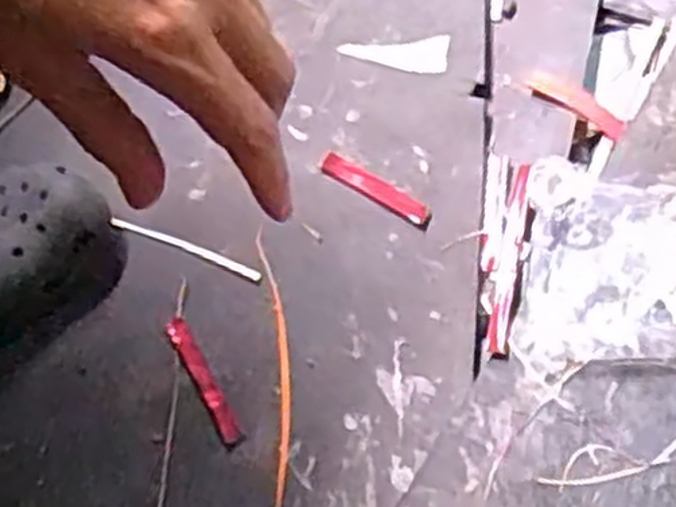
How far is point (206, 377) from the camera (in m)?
0.60
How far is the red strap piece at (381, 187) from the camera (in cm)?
64.1
